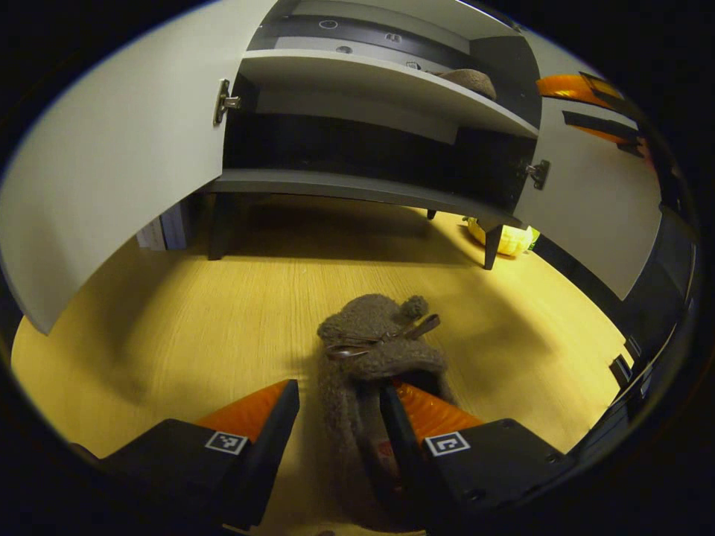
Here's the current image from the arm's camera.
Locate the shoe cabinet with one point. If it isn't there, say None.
column 378, row 187

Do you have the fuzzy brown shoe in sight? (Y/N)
Y.

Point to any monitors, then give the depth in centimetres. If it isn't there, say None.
None

